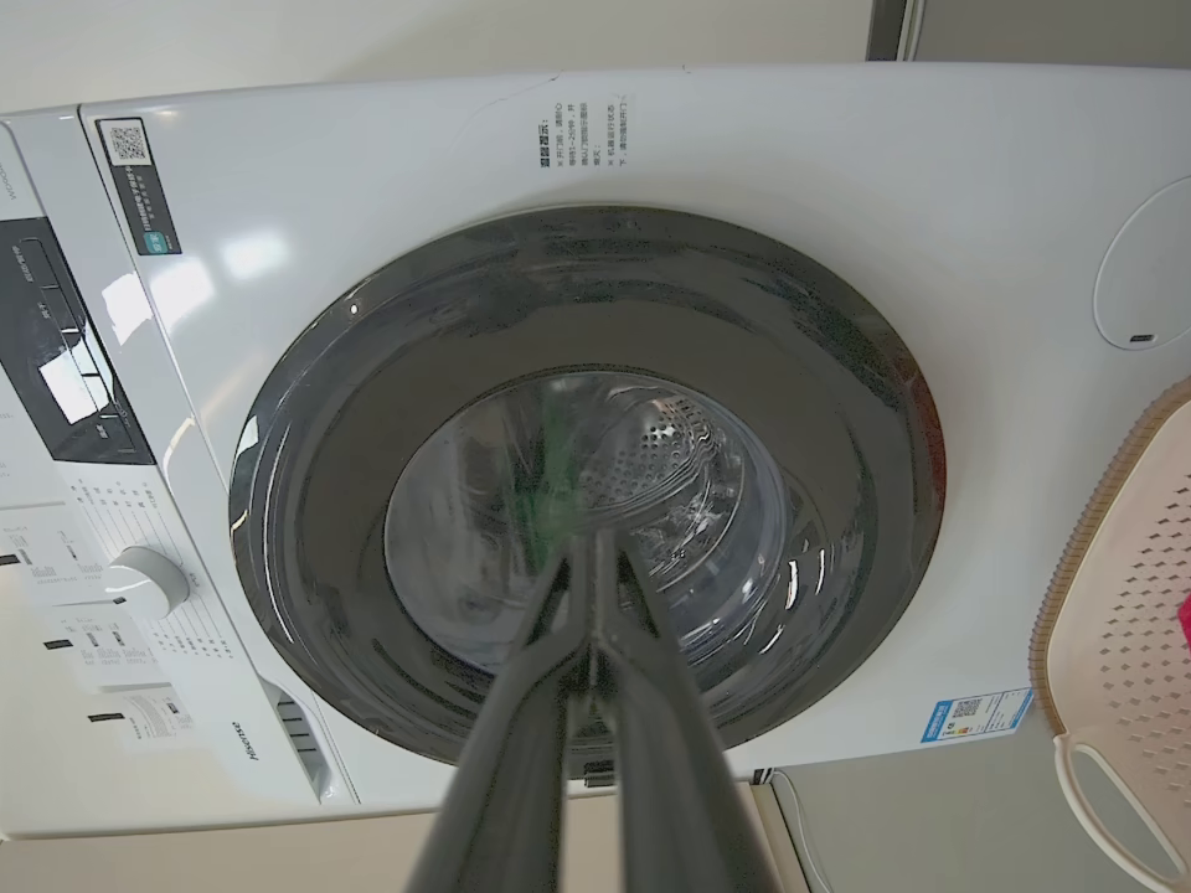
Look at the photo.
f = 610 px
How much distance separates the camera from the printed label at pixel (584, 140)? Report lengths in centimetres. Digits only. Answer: 31.1
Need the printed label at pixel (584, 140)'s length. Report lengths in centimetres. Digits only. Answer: 4.7
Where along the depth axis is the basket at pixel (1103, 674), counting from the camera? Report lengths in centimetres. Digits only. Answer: 42.0
